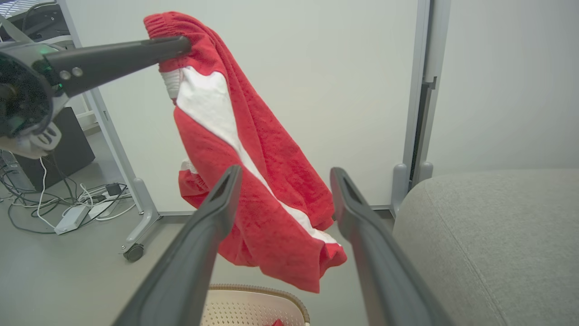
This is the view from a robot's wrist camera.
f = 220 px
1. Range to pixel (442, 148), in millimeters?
~672 millimeters
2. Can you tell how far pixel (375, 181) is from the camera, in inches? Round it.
~29 inches
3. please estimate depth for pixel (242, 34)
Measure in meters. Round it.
~0.59 meters
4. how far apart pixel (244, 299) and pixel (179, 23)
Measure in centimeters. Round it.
~52 centimeters
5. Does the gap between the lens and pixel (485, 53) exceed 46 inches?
no
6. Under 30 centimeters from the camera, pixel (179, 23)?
yes
